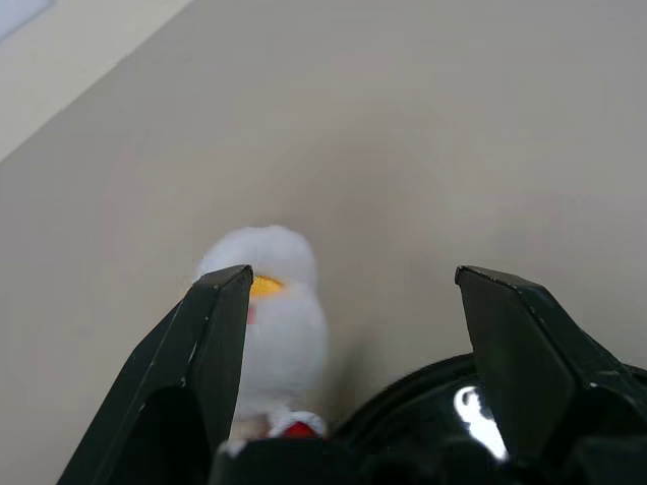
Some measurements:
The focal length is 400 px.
- From the camera's point of view, is the white-yellow zipper charm at column 269, row 304 more than 10 centimeters away? Write 1 for yes and 0 for no.
- 1
- Depth to the surface at column 198, row 345, please. Report lengths in cm.
- approx. 6.5 centimeters
- Give me the range from the camera to the surface at column 582, row 367. Report lengths in cm.
- approx. 6.1 centimeters
- Could you estimate how far the surface at column 197, row 473 is from the camera (cm)?
- approx. 6.6 centimeters
